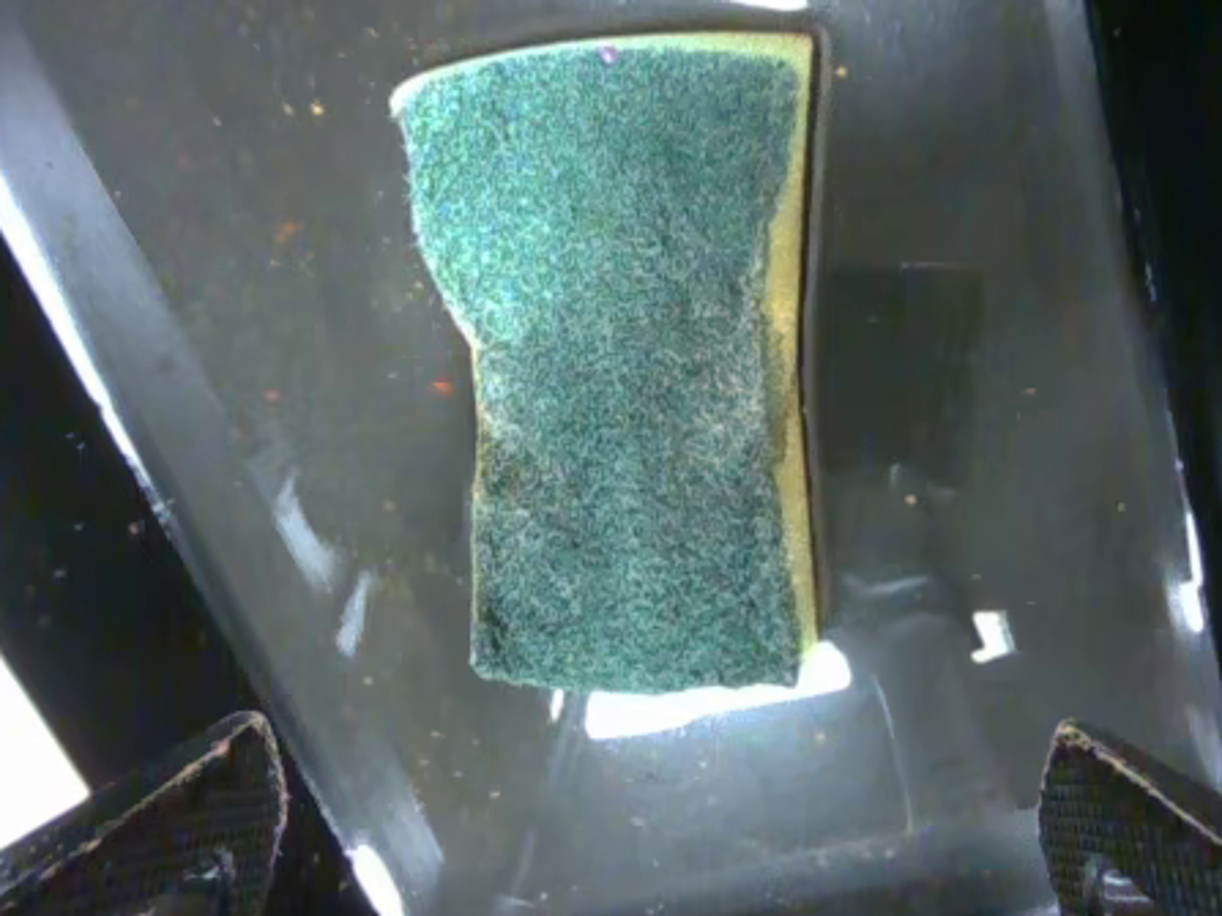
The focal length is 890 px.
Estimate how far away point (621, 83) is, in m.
0.113
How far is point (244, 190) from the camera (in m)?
0.145
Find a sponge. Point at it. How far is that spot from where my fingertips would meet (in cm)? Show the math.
Where the fingertips would meet: pixel (654, 765), depth ≈ 9.5 cm
Sponge: pixel (627, 365), depth ≈ 12.4 cm
Forward = object depth - fingertip depth = 12.4 - 9.5 = 2.9 cm
Right of the fingertips ≈ -0.4 cm
Down from the fingertips ≈ -4.5 cm
Distance = √(forward² + right² + down²) = √(2.9² + (-0.4)² + (-4.5)²) = 5.4 cm
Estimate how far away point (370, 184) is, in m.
0.143
